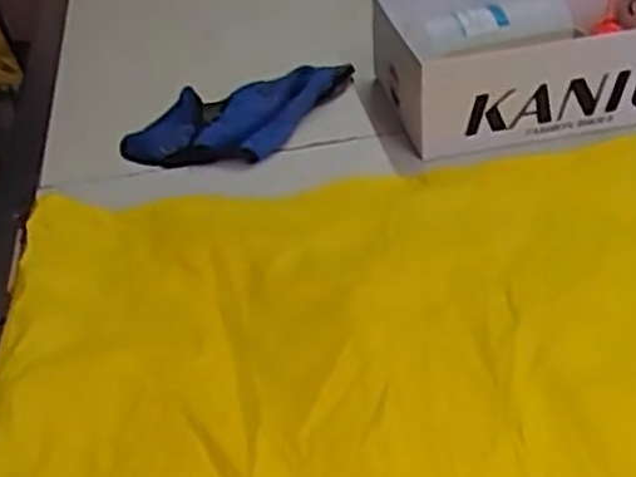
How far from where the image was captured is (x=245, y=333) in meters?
0.766

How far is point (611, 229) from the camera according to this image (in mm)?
837

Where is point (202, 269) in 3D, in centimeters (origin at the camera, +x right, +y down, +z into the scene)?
(-11.4, 3.0, 87.5)

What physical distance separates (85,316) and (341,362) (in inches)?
9.51

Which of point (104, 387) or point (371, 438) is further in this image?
point (104, 387)

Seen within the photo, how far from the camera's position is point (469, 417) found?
649 millimetres

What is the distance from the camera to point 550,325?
0.728 meters

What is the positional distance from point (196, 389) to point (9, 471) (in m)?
0.156

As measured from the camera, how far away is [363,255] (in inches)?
32.81

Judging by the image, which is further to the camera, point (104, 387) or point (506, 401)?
point (104, 387)

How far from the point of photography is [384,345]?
0.731 metres

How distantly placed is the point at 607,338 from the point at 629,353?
0.028 m

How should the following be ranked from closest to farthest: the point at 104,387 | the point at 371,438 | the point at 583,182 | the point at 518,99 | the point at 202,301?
the point at 371,438 → the point at 104,387 → the point at 202,301 → the point at 583,182 → the point at 518,99

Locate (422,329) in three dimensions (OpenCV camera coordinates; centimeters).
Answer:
(8.7, 7.6, 74.4)

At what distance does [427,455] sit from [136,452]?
229 mm

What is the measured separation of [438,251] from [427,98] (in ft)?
0.837

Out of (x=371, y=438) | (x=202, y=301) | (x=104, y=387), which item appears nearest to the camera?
(x=371, y=438)

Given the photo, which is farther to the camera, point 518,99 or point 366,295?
point 518,99

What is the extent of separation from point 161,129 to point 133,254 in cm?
27.2

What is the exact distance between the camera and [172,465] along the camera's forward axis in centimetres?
67.9

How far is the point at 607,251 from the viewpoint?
0.819 meters

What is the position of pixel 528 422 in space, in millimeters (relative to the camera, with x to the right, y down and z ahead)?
(150, 131, 639)

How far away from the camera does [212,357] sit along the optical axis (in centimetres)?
74.5
